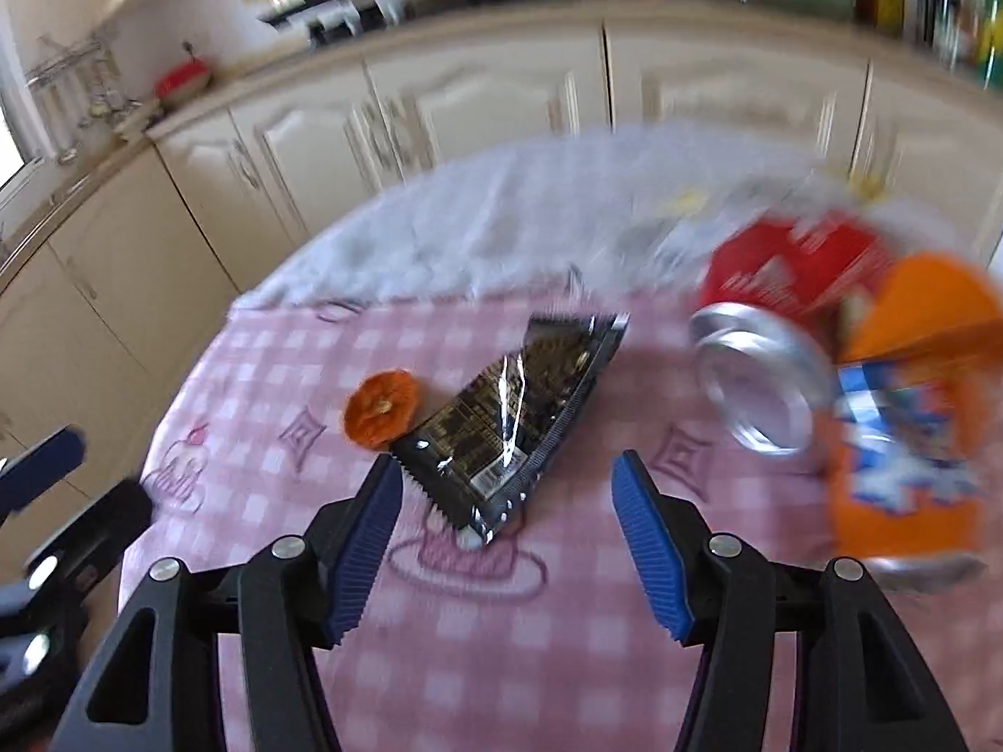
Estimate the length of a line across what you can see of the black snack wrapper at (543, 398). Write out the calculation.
Physical size ~ 9.7 cm
Edges: (432, 499), (627, 324)
Size in the image = sqrt((627 - 432)**2 + (499 - 324)**2) = 262 px
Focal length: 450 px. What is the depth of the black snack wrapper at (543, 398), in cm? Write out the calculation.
Distance from the camera = focal length * physical size / size in the image = 450 * 9.7 / 262 = 16.7 cm
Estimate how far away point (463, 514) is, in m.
0.148
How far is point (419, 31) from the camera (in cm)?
56.4
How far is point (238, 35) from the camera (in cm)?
112.4
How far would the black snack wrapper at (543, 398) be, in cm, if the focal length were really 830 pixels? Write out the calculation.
Distance from the camera = focal length * physical size / size in the image = 830 * 9.7 / 262 = 30.7 cm
